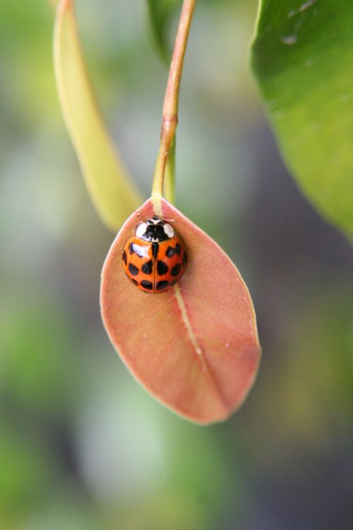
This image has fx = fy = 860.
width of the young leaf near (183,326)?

Around 0.5 inches.

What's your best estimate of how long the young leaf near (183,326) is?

Around 0.8 inches.

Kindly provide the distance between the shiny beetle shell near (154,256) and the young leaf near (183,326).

Around 0.3 inches.

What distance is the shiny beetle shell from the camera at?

Around 3.2 inches.

